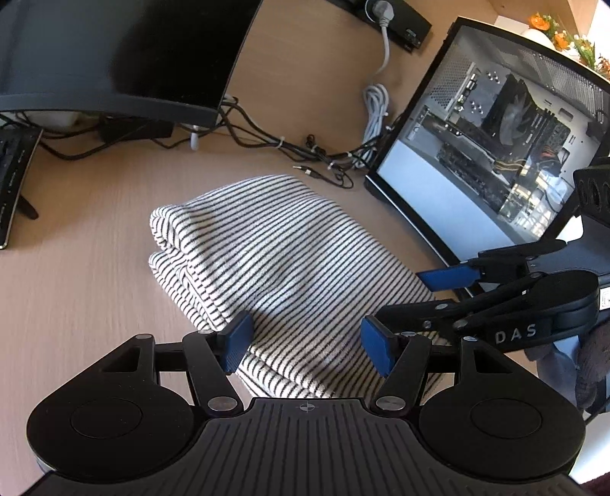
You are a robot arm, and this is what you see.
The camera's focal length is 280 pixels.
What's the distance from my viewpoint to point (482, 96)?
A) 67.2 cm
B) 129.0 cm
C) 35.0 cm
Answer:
C
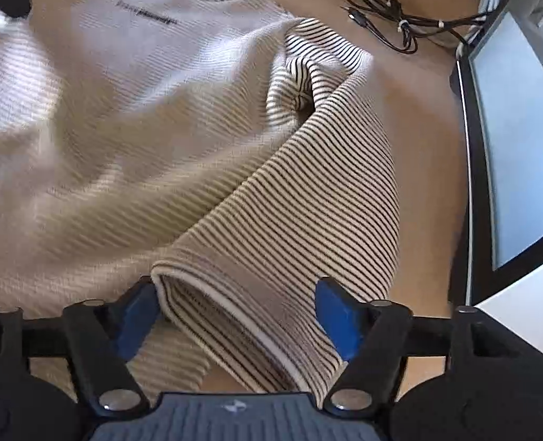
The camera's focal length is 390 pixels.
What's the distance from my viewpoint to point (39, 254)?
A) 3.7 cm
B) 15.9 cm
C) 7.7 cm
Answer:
B
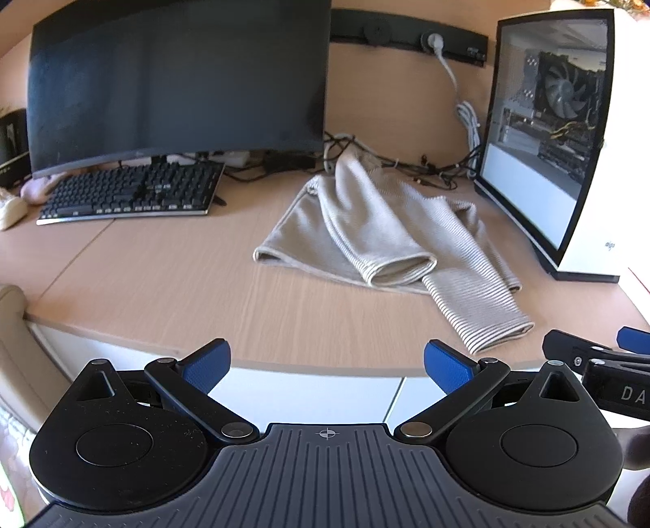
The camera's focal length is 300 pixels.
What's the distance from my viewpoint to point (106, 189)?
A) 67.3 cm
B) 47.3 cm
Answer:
B
